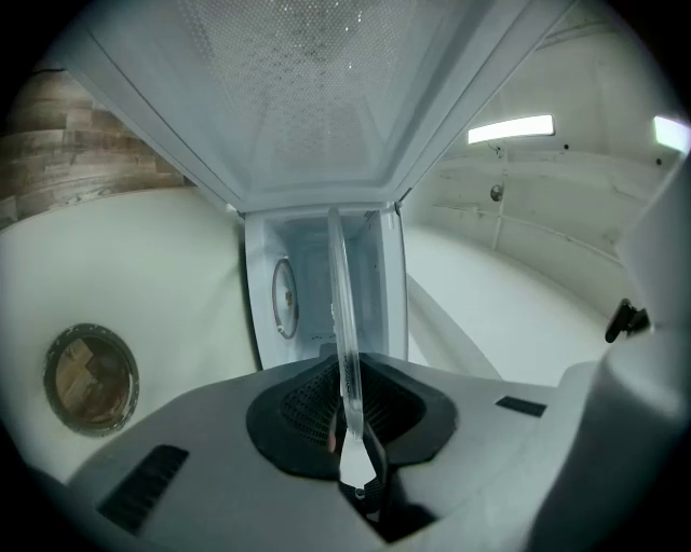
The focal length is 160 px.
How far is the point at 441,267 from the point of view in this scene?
1.182 m

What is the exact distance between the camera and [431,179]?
8.431 feet

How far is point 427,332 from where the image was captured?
2.487 feet

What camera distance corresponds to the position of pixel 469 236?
2063 mm

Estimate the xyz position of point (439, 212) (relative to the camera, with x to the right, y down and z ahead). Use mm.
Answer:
(1760, -1186, 2707)

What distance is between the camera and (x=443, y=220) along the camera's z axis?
2634 mm

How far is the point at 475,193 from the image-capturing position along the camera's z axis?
77.20 inches

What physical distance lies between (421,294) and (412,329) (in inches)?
10.65

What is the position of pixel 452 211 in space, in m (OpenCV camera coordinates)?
(1.800, -1.084, 2.363)

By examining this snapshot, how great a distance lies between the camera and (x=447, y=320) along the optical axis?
72.4 cm

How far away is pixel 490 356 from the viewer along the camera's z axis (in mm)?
458

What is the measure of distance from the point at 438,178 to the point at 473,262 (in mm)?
2224

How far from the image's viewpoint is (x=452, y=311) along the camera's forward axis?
0.714 metres

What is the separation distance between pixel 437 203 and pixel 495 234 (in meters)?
1.478

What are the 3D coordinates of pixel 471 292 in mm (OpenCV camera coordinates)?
(761, 104, 849)
